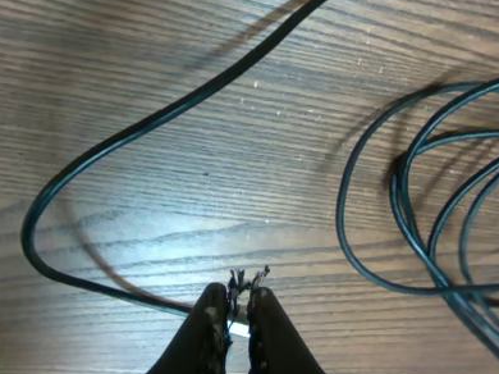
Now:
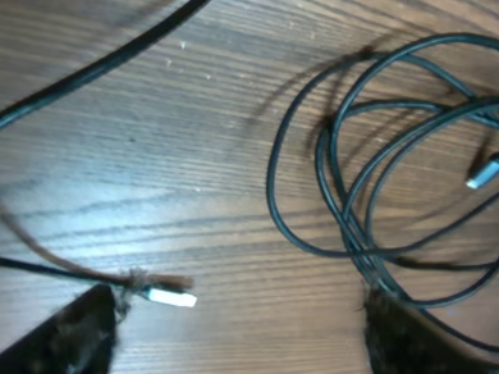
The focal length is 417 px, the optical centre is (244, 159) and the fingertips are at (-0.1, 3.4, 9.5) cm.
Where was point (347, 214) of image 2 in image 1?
[432, 249]
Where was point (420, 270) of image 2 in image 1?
out of view
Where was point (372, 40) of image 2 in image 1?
[442, 72]
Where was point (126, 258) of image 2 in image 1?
[197, 287]
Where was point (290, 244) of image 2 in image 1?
[359, 277]
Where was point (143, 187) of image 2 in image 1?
[215, 219]
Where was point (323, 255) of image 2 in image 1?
[394, 289]
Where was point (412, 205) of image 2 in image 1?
[485, 238]
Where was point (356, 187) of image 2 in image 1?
[440, 221]
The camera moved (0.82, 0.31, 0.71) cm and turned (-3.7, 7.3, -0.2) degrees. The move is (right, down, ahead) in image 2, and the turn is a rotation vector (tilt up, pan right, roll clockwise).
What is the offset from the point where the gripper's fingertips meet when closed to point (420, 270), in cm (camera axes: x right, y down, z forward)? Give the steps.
Match in image 1: out of view, so can't triangulate
Depth by eye ≈ 31.3 cm
Right of the camera = (x - centre x) · depth / focal length = (420 - 244) · 31.3 / 417 = 13.2 cm
Down from the camera = (y - centre y) · depth / focal length = (270 - 159) · 31.3 / 417 = 8.3 cm
From the fingertips = (right, down, depth) - fingertips = (13.2, 8.3, 31.3) - (-0.1, 3.4, 9.5) = (13.3, 4.9, 21.8) cm
Between the fingers? no
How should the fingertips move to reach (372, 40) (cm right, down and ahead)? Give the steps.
Match in image 1: (442, 72)
Lens distortion: small
Without the rotation = (442, 72) rotated by (3.7, -7.3, 0.2) degrees = (383, 49)
Shift in x = 383 - 372 = 11 px
Pixels from centre = 383 - 244 = 139 px
Depth = (focal length · move right - pixels from centre · move ahead) / shift = (417 · 0.82 - 139 · 0.71) / 11 = (341.94 - 98.69) / 11 = 243.25 / 11 = 22.1 cm
Right of the camera = (x - centre x) · depth / focal length = (372 - 244) · 22.1 / 417 = 6.8 cm
Down from the camera = (y - centre y) · depth / focal length = (40 - 159) · 22.1 / 417 = -6.3 cm
From the fingertips = (right, down, depth) - fingertips = (6.8, -6.3, 22.1) - (-0.1, 3.4, 9.5) = (6.9, -9.7, 12.6) cm
Between the fingers? no
